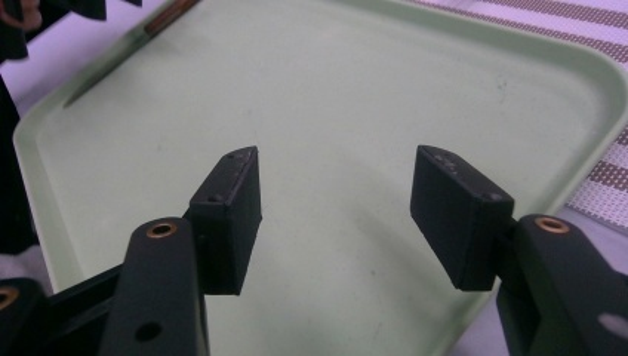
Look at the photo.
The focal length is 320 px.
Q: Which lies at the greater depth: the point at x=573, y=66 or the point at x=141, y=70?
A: The point at x=141, y=70 is deeper.
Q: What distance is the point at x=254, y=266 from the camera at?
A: The point at x=254, y=266 sits about 15.8 cm away.
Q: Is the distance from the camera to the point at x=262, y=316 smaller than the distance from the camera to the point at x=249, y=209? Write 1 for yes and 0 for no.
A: 0
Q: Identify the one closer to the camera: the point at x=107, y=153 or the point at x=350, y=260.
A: The point at x=350, y=260 is closer.
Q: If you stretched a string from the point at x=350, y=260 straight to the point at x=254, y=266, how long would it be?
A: Best guess: 4.8 cm.
